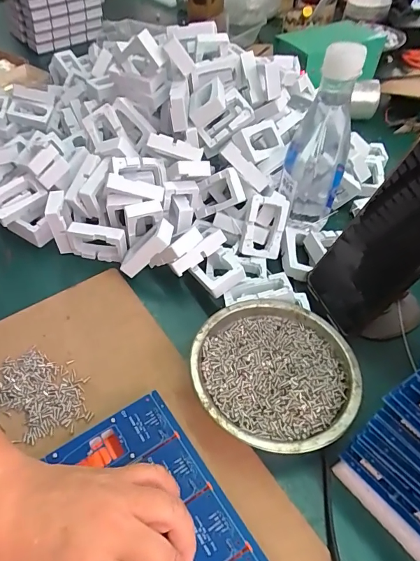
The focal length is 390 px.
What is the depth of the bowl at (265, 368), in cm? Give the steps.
Edge pixels: (191, 376), (362, 376)
Physical span ≈ 14.0 cm
Span in the image = 362 - 191 = 171 px
Depth = focal length · physical span / span in the image = 390 · 14.0 / 171 = 31.9 cm
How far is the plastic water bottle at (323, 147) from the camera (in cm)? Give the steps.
Edge pixels: (347, 41), (300, 230)
Physical span ≈ 19.4 cm
Span in the image = √((347 - 300)² + (230 - 41)²) = 195 px
Depth = focal length · physical span / span in the image = 390 · 19.4 / 195 = 38.8 cm
